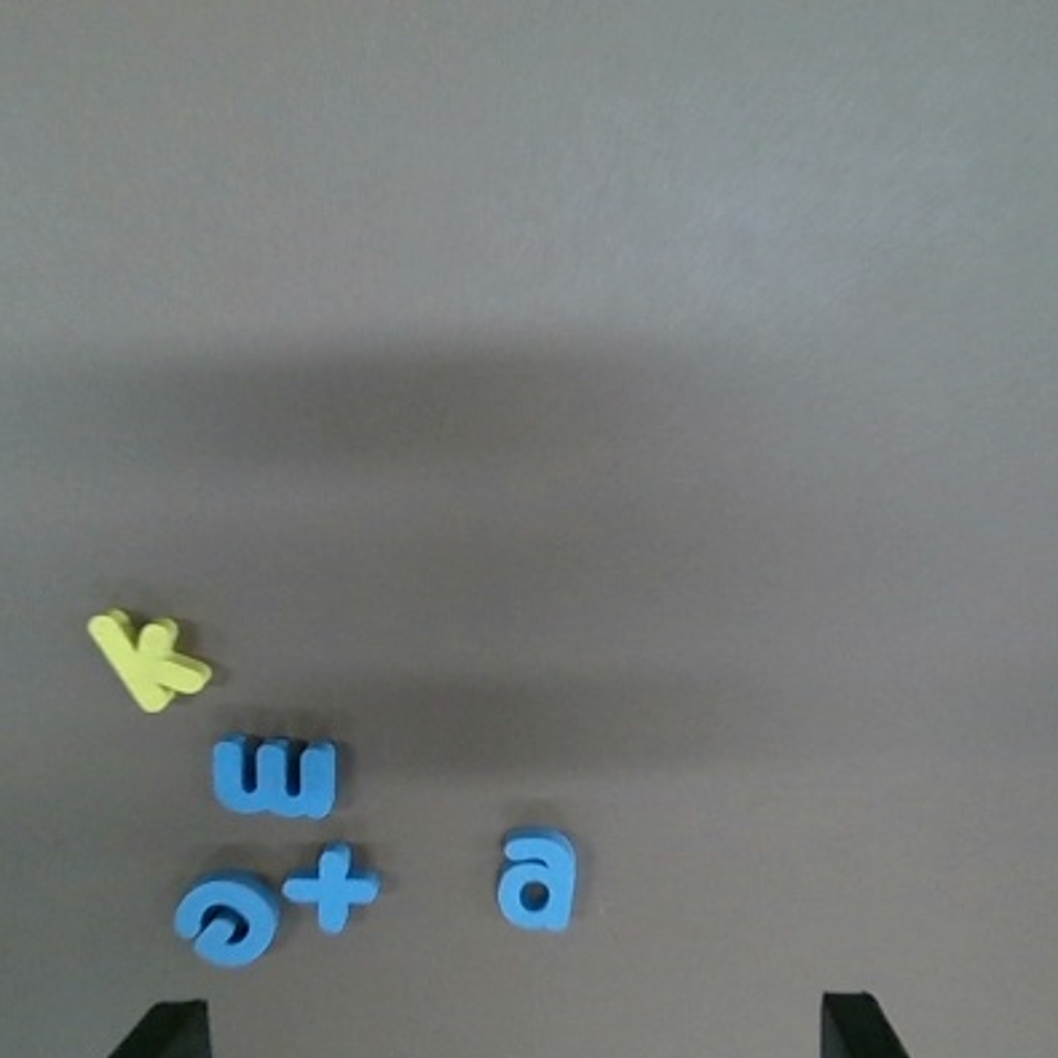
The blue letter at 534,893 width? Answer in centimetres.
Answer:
2.3 cm
